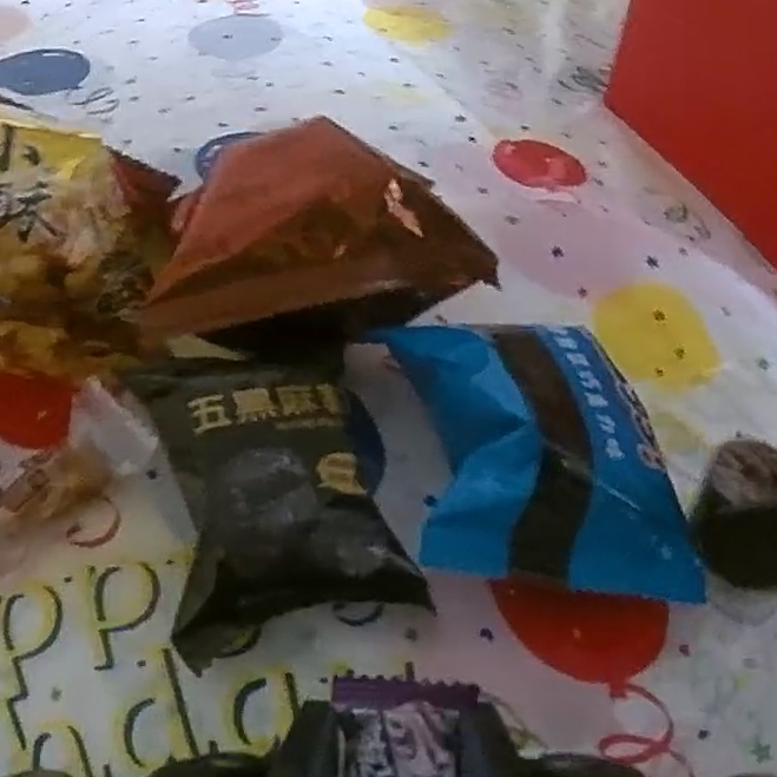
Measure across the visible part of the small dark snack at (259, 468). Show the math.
Real size ≈ 5.5 cm
Endpoints: (231, 361), (298, 609)
Size in the image = √((298 - 231)² + (609 - 361)²) = 257 px
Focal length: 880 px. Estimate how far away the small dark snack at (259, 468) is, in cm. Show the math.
Distance = focal length × real size / size in the image = 880 × 5.5 / 257 = 18.8 cm
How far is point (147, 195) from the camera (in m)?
0.220
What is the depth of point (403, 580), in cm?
18.0
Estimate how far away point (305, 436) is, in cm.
18.0
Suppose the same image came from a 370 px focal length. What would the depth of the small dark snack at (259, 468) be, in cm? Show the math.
Distance = focal length × real size / size in the image = 370 × 5.5 / 257 = 7.9 cm
